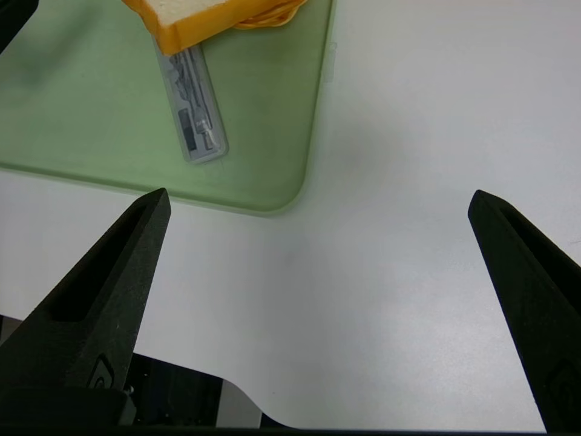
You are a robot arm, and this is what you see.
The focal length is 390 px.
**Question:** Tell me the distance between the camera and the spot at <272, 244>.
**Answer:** 31.7 cm

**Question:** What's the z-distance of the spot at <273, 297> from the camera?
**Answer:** 31.8 cm

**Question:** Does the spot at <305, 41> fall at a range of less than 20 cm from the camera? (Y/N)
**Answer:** N

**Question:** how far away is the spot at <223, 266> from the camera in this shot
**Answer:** 32.6 cm

